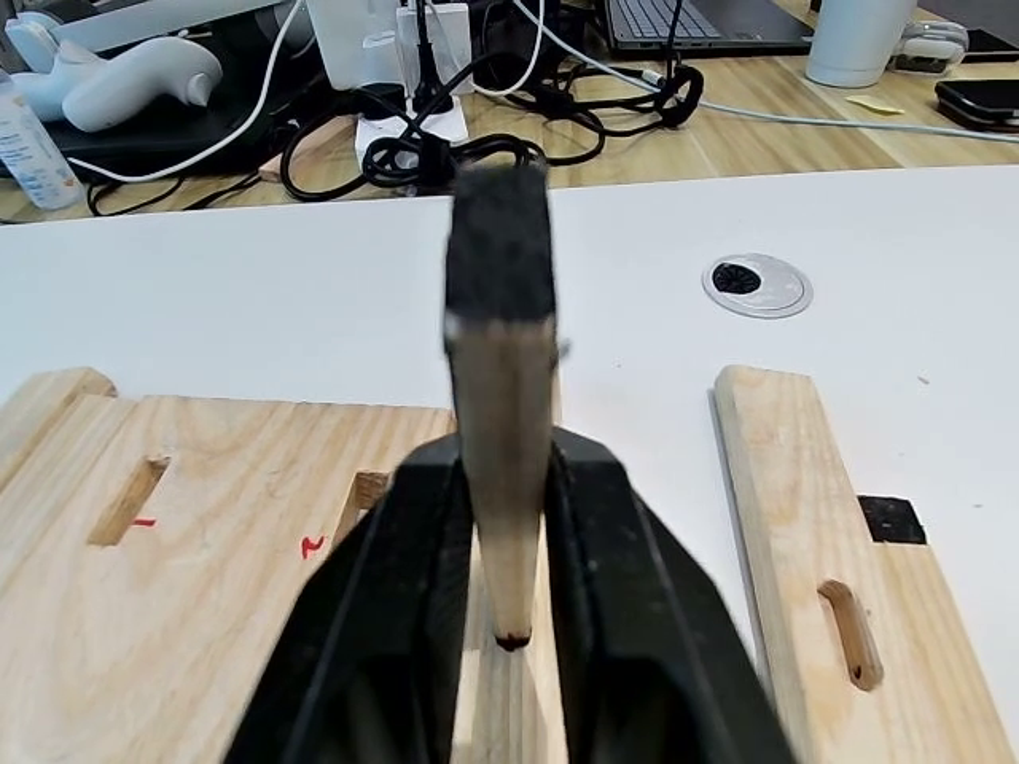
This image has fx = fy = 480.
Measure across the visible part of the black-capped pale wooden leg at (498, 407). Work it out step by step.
Physical span ≈ 1.3 cm
Edges: (455, 409), (551, 405)
Apparent span = √((551 − 455)² + (409 − 405)²) = 96 px
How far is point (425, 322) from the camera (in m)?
0.271
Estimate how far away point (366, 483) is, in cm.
18.1
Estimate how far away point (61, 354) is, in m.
0.267
